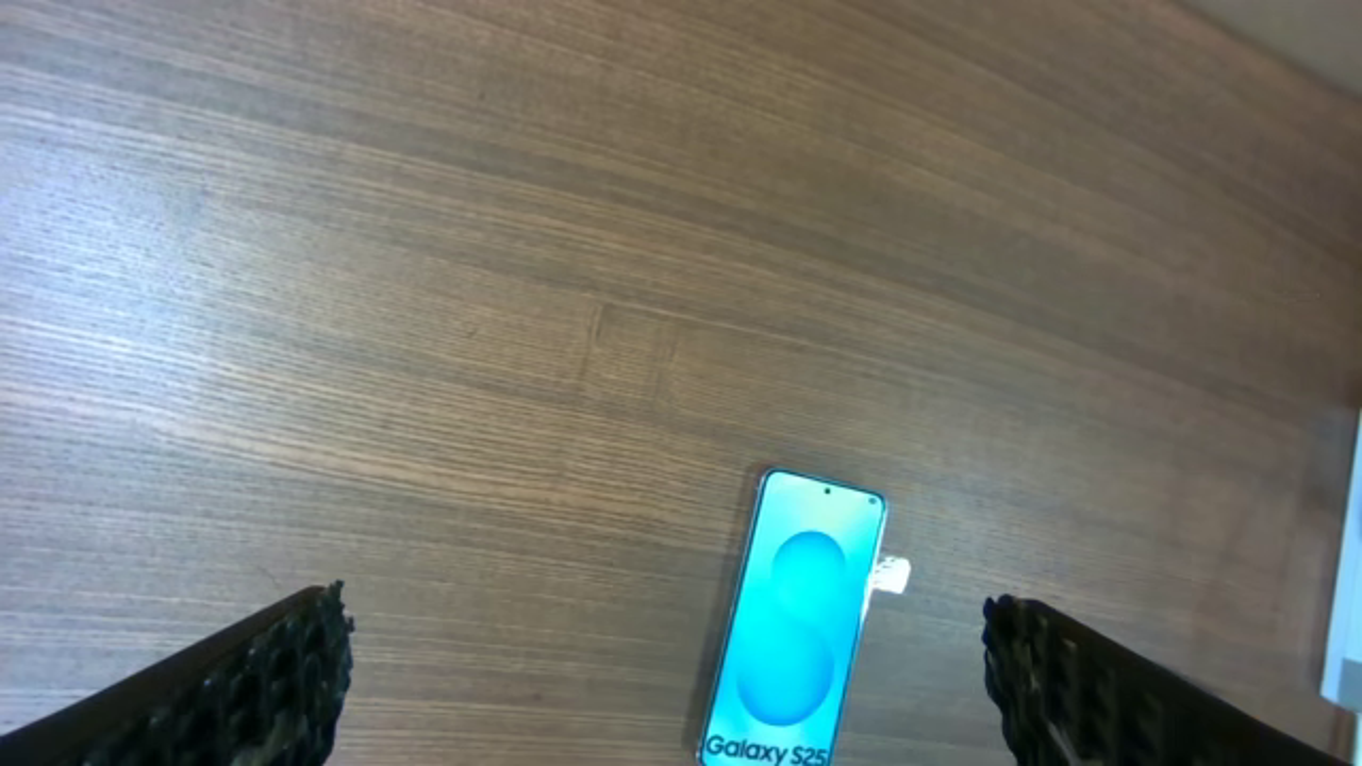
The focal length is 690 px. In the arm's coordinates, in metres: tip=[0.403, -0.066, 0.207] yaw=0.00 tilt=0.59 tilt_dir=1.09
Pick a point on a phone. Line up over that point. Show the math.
Phone: pixel (801, 603)
Going straight down, the gripper lands at: (531, 486)
Error right in the image ≈ 0.130 m
Error up in the image ≈ -0.058 m
Image right, in the arm's axes = (cos(yaw), sin(yaw)) = (cos(0.00), sin(0.00)) = (1.000, 0.000)
Image up, in the arm's axes = (-sin(yaw), cos(yaw)) = (0.000, 1.000)
Move = error right × image right + error up × image up = 0.130 × (1.000, 0.000) + (-0.058) × (0.000, 1.000) = (0.130, -0.058) m
New position = tip + move = (0.403, -0.066) + (0.130, -0.058) = (0.533, -0.124) m
Distance to move = √(0.130² + (-0.058)²) = 0.142 m
Lined up to begin with (within 0.02 m)? 0.142 ≥ 0.02, so no
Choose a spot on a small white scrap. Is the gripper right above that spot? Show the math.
Small white scrap: pixel (890, 573)
Going straight down, the gripper lands at: (531, 486)
Error right in the image ≈ 0.186 m
Error up in the image ≈ -0.048 m
Image right, in the arm's axes = (cos(yaw), sin(yaw)) = (cos(0.00), sin(0.00)) = (1.000, 0.000)
Image up, in the arm's axes = (-sin(yaw), cos(yaw)) = (0.000, 1.000)
Move = error right × image right + error up × image up = 0.186 × (1.000, 0.000) + (-0.048) × (0.000, 1.000) = (0.186, -0.048) m
New position = tip + move = (0.403, -0.066) + (0.186, -0.048) = (0.589, -0.114) m
Distance to move = √(0.186² + (-0.048)²) = 0.192 m
Lined up (within 0.02 m)? 0.192 ≥ 0.02, so no
